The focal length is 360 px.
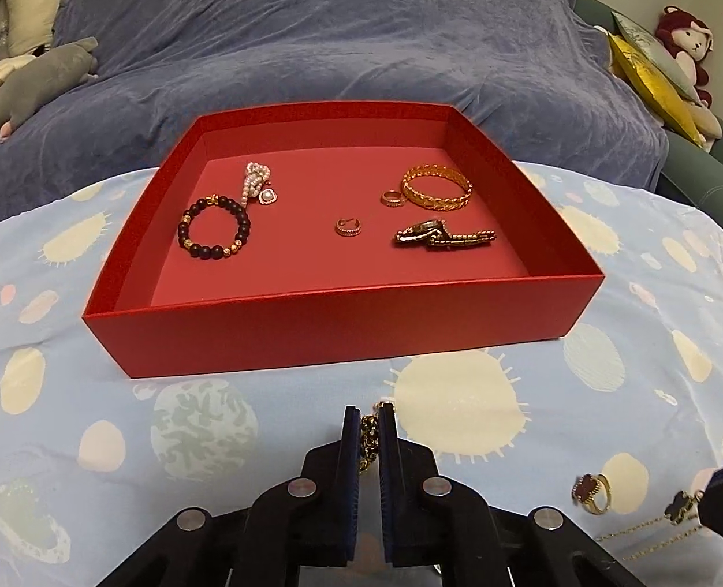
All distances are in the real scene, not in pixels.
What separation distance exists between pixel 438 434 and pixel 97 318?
0.154 m

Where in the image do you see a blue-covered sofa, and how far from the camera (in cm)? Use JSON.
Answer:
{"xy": [371, 29], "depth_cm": 83.0}

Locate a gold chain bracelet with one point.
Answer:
(369, 441)

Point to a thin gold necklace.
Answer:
(642, 531)

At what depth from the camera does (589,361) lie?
174mm

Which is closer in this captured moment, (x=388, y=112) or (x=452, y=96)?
(x=388, y=112)

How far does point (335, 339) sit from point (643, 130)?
3.837 ft

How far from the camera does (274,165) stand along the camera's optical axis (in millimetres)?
294

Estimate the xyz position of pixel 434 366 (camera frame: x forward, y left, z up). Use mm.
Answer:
(166, -35, -35)

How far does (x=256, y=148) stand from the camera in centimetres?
30.7

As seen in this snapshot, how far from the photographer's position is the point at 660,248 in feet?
0.894

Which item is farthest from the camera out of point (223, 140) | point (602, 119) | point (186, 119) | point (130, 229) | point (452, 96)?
point (602, 119)

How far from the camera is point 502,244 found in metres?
0.232

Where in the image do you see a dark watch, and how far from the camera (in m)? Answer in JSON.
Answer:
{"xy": [443, 235], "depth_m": 0.223}

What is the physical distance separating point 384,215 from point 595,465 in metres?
0.205

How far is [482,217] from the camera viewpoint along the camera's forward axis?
253mm

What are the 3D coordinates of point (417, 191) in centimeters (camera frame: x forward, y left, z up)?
(27.3, -4.3, 8.1)

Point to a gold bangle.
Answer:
[435,187]

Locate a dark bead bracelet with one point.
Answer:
[215,228]

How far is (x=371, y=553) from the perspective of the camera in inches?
4.25

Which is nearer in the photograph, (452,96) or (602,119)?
(452,96)

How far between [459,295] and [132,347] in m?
0.142

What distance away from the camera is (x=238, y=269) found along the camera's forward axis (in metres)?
0.207
